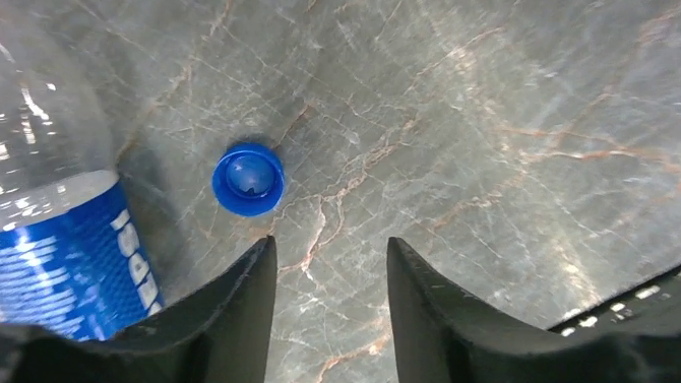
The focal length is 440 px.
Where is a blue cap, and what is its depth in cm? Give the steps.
Pixel: (248, 182)
Opposite edges: (237, 214), (261, 145)
Span in the image = sqrt((261 - 237)^2 + (214 - 145)^2) = 73 px
True span ≈ 3.2 cm
Depth = focal length * true span / span in the image = 440 * 3.2 / 73 = 19.3 cm
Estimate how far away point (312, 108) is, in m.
0.186
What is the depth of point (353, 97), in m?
0.185
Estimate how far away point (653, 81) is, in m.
0.186
